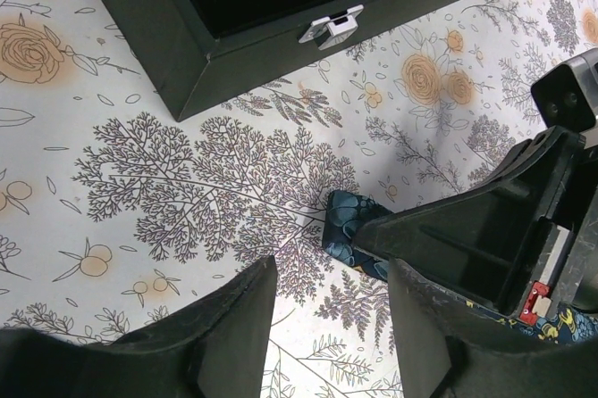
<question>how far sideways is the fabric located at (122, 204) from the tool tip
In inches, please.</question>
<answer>4 left</answer>
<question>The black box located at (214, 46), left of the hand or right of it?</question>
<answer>left</answer>
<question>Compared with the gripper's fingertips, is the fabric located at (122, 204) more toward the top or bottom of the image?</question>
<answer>top</answer>
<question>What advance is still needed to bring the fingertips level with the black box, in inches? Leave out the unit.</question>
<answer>2</answer>
